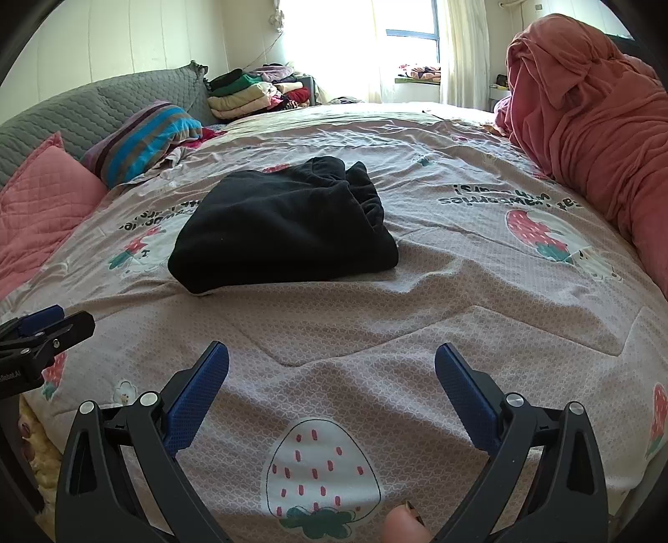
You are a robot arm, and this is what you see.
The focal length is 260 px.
Question: For this image, determine the depth of the spot at pixel (x=512, y=370). Give it in mm.
Answer: Somewhere near 123 millimetres.

Question: Does the spot at pixel (x=185, y=171) or the wide bed located at (x=375, y=317) sit farther from the camera?
Answer: The spot at pixel (x=185, y=171) lies farther out.

Question: Let me know the depth of the spot at pixel (x=421, y=447). Give it in mm.
Answer: The depth is 103 millimetres.

Question: Compute the depth of the spot at pixel (x=346, y=494) in camera coordinates. Give it in mm.
Answer: 90 millimetres from the camera.

Question: Please estimate how far the wide bed located at (x=375, y=317) lies from the spot at pixel (x=512, y=370). Give it in mm.
Answer: About 102 millimetres.

Question: Tell me how far into the scene the spot at pixel (x=482, y=277) sits, measured from the camera. Give it in mm.
Answer: About 175 millimetres from the camera.

Question: What is the depth value of the spot at pixel (x=164, y=152), in mm?
Answer: I'd say 728 millimetres.

